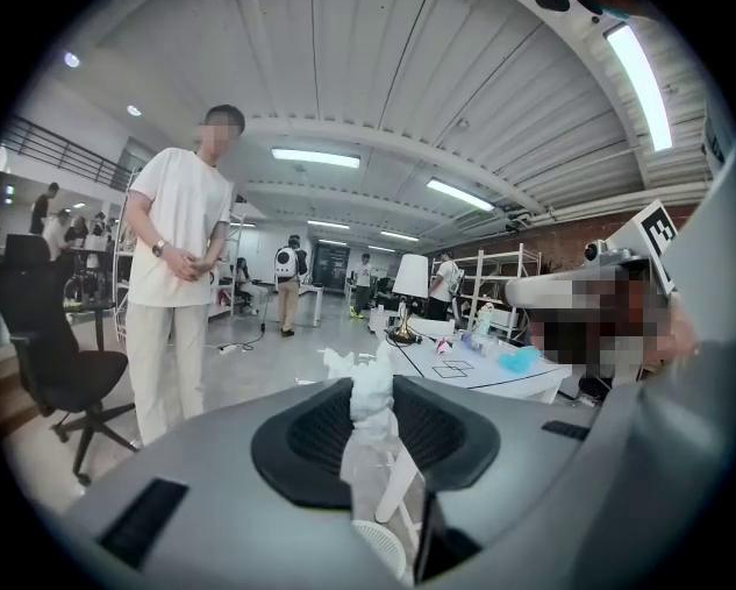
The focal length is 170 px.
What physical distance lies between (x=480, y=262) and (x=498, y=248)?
820 mm

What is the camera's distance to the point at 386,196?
3484 millimetres

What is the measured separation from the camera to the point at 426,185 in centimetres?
280.0

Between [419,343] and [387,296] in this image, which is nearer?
[419,343]

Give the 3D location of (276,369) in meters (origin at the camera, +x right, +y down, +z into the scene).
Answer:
(-0.947, 0.770, 1.621)

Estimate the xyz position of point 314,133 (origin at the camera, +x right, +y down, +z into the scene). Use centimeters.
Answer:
(-63.9, -191.0, 158.3)

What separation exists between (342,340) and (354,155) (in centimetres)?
269.8

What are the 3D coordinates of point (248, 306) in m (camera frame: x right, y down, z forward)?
(-2.688, 0.268, 3.511)

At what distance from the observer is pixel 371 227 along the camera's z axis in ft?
17.049

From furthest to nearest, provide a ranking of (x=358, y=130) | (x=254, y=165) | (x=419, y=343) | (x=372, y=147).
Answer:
1. (x=254, y=165)
2. (x=372, y=147)
3. (x=358, y=130)
4. (x=419, y=343)

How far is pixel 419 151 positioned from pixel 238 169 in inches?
132.22

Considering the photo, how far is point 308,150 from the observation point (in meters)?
1.755

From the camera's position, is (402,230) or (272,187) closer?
(272,187)

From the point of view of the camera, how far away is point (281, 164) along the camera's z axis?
8.301ft

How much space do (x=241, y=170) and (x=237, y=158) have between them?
46.6cm

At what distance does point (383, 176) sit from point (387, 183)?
0.756ft

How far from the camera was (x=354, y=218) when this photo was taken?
4980 mm

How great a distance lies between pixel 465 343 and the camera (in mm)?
775

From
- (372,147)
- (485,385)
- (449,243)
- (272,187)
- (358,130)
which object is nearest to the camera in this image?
(485,385)

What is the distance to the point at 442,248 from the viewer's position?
17.860 feet

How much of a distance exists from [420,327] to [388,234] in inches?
182.22

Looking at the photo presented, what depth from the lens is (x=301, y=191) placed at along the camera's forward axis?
3.382 m
